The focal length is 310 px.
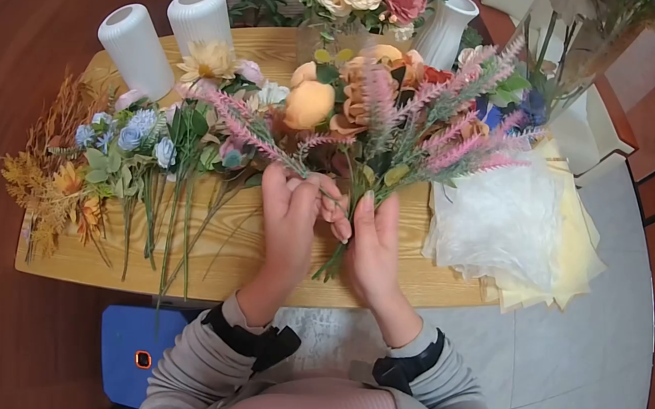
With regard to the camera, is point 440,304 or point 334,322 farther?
point 334,322

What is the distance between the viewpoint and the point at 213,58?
1.320ft

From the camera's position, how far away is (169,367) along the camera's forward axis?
11.50 inches

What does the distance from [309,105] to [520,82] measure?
1.340ft

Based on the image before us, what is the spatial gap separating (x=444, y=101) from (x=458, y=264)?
284 millimetres

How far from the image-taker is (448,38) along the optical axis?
1.377ft

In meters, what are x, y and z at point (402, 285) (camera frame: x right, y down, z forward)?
(0.111, 0.119, 0.435)

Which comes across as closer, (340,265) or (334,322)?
(340,265)

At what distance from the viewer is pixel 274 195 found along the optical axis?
0.304 metres

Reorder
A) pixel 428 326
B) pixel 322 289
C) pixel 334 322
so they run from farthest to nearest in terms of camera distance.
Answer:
pixel 334 322, pixel 322 289, pixel 428 326

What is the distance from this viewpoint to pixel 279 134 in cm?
38.9

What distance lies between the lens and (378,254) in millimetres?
309

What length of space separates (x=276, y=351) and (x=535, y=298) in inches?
17.37

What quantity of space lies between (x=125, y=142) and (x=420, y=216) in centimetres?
46.4

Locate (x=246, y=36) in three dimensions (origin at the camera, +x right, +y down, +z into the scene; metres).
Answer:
(-0.175, -0.376, 0.592)

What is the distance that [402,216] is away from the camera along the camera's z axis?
0.477m

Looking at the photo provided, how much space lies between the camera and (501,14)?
1160 millimetres

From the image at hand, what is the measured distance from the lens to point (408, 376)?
0.333 meters

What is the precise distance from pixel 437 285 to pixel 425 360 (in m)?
0.138

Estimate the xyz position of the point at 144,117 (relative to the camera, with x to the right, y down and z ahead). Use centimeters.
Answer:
(-27.9, -14.0, 40.0)

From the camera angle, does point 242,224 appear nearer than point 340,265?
No

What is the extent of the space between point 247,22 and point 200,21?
124.3 centimetres

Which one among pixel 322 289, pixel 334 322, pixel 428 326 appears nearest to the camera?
pixel 428 326
